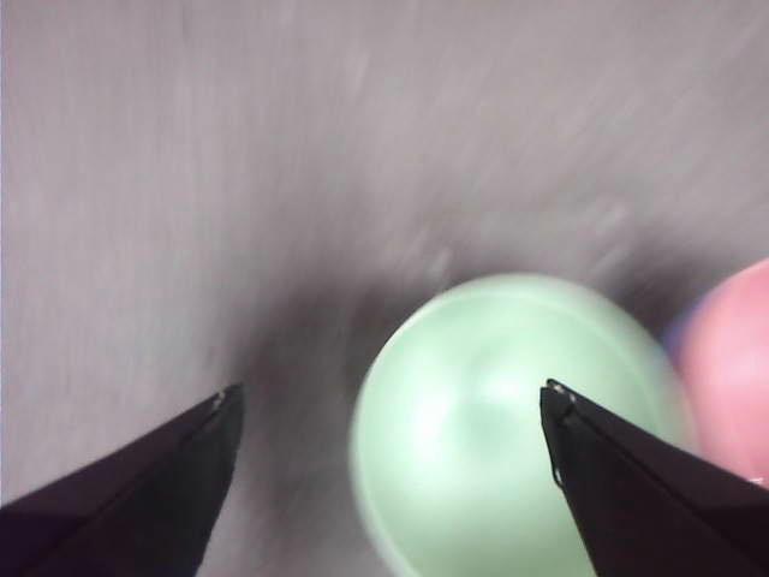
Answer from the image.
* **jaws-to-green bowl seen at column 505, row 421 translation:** 64 mm right, 108 mm down, 151 mm forward
